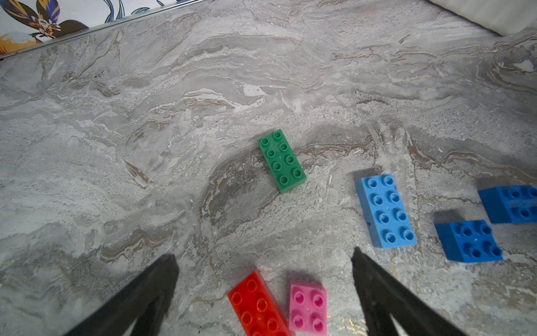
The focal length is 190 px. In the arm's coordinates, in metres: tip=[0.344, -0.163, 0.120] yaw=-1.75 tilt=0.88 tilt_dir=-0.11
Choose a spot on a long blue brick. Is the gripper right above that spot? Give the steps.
Long blue brick: at (384, 212)
Where the gripper would land: (273, 255)
Offset right in the picture ≈ 0.110 m
Offset up in the picture ≈ 0.035 m
Picture right, in the arm's axes = (cos(yaw), sin(yaw)) = (cos(-1.75), sin(-1.75)) = (-0.178, -0.984)
Picture up, in the arm's axes = (-sin(yaw), cos(yaw)) = (0.984, -0.178)
Move = offset right × picture right + offset up × picture up = 0.110 × (-0.178, -0.984) + 0.035 × (0.984, -0.178) = (0.015, -0.114) m
New position = tip + move = (0.344, -0.163) + (0.015, -0.114) = (0.359, -0.277) m
Length of the move = √(0.015² + (-0.114)²) = 0.115 m
Lined up (within 0.02 m)? 0.115 ≥ 0.02, so no
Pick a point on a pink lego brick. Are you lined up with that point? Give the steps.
Pink lego brick: at (308, 295)
Where the gripper would land: (273, 255)
Offset right in the picture ≈ 0.032 m
Offset up in the picture ≈ -0.030 m
Picture right, in the arm's axes = (cos(yaw), sin(yaw)) = (cos(-1.75), sin(-1.75)) = (-0.178, -0.984)
Picture up, in the arm's axes = (-sin(yaw), cos(yaw)) = (0.984, -0.178)
Move = offset right × picture right + offset up × picture up = 0.032 × (-0.178, -0.984) + (-0.030) × (0.984, -0.178) = (-0.035, -0.026) m
New position = tip + move = (0.344, -0.163) + (-0.035, -0.026) = (0.309, -0.189) m
Length of the move = √((-0.035)² + (-0.026)²) = 0.044 m
Lined up (within 0.02 m)? 0.044 ≥ 0.02, so no
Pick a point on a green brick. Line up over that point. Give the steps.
Green brick: at (286, 169)
Where the gripper would land: (273, 255)
Offset right in the picture ≈ 0.017 m
Offset up in the picture ≈ 0.080 m
Picture right, in the arm's axes = (cos(yaw), sin(yaw)) = (cos(-1.75), sin(-1.75)) = (-0.178, -0.984)
Picture up, in the arm's axes = (-sin(yaw), cos(yaw)) = (0.984, -0.178)
Move = offset right × picture right + offset up × picture up = 0.017 × (-0.178, -0.984) + 0.080 × (0.984, -0.178) = (0.076, -0.031) m
New position = tip + move = (0.344, -0.163) + (0.076, -0.031) = (0.420, -0.194) m
Length of the move = √(0.076² + (-0.031)²) = 0.082 m
Lined up before moving (within 0.02 m)? 0.082 ≥ 0.02, so no
